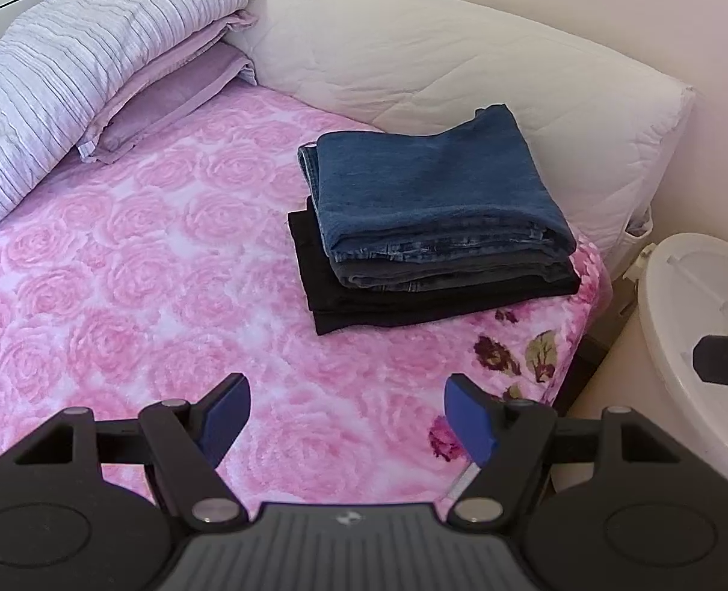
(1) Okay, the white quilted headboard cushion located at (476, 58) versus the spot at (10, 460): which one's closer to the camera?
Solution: The nearer one is the spot at (10, 460).
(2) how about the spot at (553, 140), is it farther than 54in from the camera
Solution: No
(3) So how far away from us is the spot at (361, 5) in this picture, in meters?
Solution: Roughly 0.716m.
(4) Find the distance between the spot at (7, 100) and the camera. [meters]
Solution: About 0.592m from the camera.
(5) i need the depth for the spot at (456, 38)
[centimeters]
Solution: Looks like 66.0cm.
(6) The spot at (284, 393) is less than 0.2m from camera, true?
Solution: No
